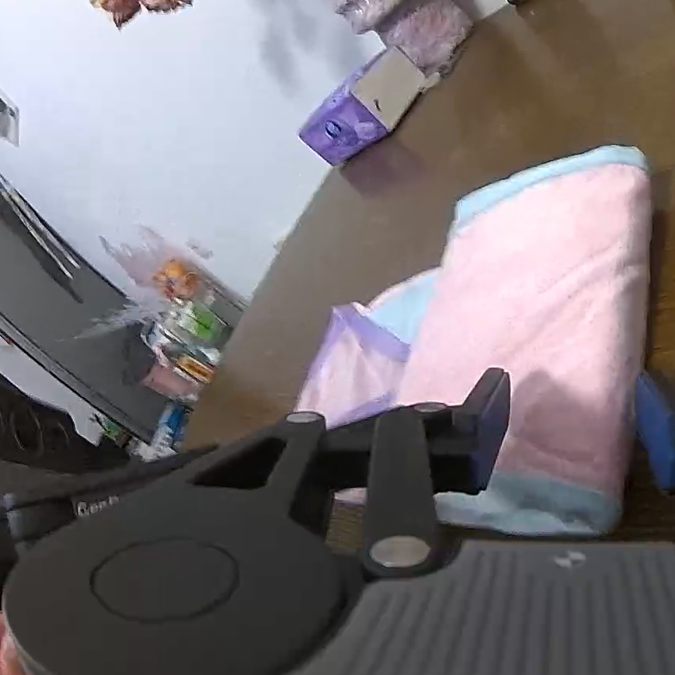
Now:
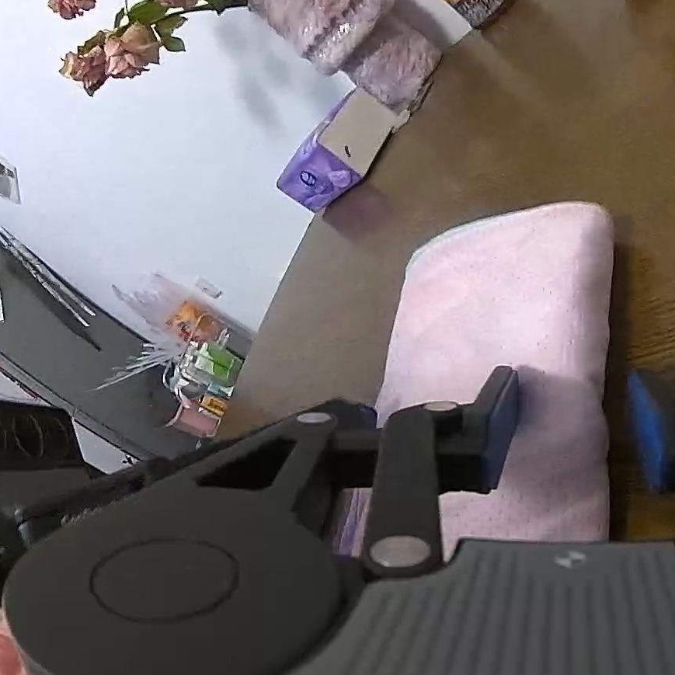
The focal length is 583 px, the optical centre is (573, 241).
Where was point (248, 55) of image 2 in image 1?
[277, 9]
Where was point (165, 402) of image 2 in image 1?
[140, 358]
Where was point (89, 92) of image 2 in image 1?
[118, 24]
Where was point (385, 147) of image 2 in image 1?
[413, 105]
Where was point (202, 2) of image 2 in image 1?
out of view
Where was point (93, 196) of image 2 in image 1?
[94, 142]
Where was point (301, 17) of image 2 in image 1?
out of view
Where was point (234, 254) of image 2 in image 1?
[231, 213]
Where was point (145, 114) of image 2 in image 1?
[161, 61]
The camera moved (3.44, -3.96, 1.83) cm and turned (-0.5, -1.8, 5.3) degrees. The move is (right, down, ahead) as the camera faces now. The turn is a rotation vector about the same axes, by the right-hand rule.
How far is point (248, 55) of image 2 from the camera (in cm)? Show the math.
Same point in image 1: (277, 9)
Lens distortion: too large to triangulate
Depth by eye: about 81.2 cm
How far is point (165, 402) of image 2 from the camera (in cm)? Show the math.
Same point in image 1: (140, 358)
Lens distortion: too large to triangulate
Depth by eye: about 210.7 cm
